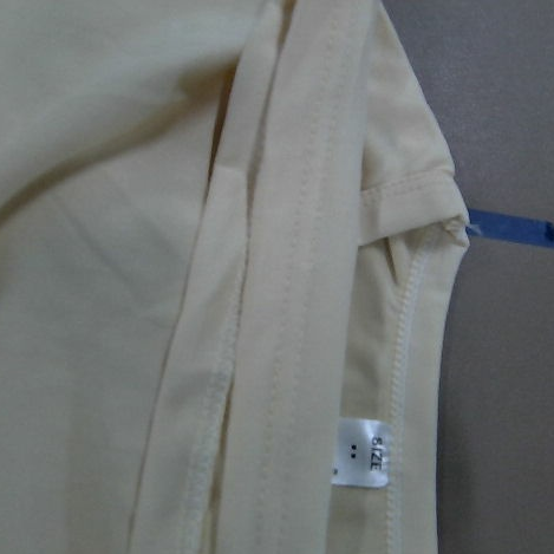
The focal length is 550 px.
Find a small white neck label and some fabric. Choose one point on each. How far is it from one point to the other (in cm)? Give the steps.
Small white neck label: at (362, 460), depth ≈ 16.6 cm
Fabric: at (201, 217), depth ≈ 16.7 cm
Gap in the image plane ≈ 8.8 cm
Depth gap = 16.7 − 16.6 = 0.1 cm
Distance = √(gap in the image plane² + depth gap²) = √(8.8² + 0.1²) = 8.8 cm
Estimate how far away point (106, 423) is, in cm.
15.1
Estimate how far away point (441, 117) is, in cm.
20.4
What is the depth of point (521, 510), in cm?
17.7
